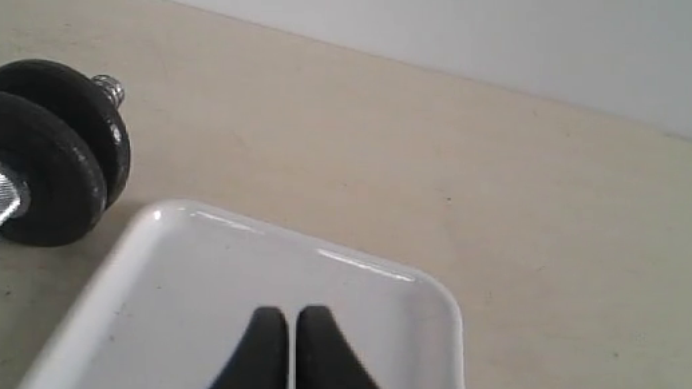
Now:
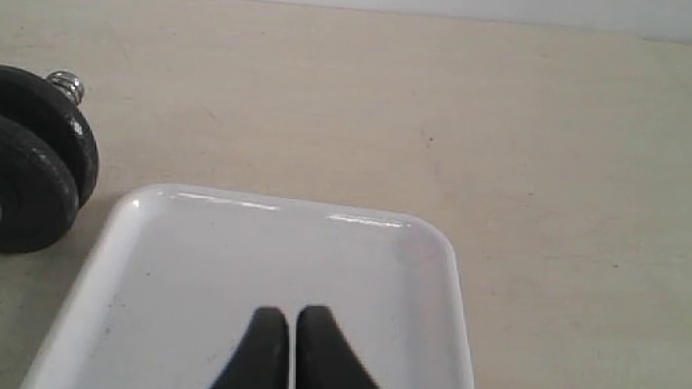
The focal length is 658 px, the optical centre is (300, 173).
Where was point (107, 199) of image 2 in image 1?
[130, 207]
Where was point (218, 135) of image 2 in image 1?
[244, 161]
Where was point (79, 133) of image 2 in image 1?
[117, 138]
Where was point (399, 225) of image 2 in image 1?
[409, 279]
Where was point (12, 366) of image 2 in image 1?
[15, 358]
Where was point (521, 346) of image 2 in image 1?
out of view
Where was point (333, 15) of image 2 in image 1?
[369, 61]
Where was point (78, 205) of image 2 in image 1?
[104, 207]
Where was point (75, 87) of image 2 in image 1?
[117, 92]
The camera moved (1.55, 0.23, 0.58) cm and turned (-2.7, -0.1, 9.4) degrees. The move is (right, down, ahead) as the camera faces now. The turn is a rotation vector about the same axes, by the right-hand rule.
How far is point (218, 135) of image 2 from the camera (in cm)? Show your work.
Same point in image 1: (244, 161)
Lens distortion: small
With the camera's turn undone = (244, 161) rotated by (2.7, 0.1, -9.4) degrees = (241, 139)
Disparity in x = 241 - 218 = 23 px
Pixels from centre = 241 - 300 = -59 px
Depth = (focal length * move right - pixels from centre * move ahead) / disparity = (658 * 1.55 - (-59) * 0.58) / 23 = (1019.9 - (-34.22)) / 23 = 1054.12 / 23 = 45.8 cm
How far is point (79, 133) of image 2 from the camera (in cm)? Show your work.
Same point in image 1: (117, 138)
Lens distortion: small
With the camera's turn undone = (117, 138) rotated by (2.7, 0.1, -9.4) degrees = (112, 137)
Disparity in x = 112 - 79 = 33 px
Pixels from centre = 112 - 300 = -188 px
Depth = (focal length * move right - pixels from centre * move ahead) / disparity = (658 * 1.55 - (-188) * 0.58) / 33 = (1019.9 - (-109.04)) / 33 = 1128.94 / 33 = 34.2 cm
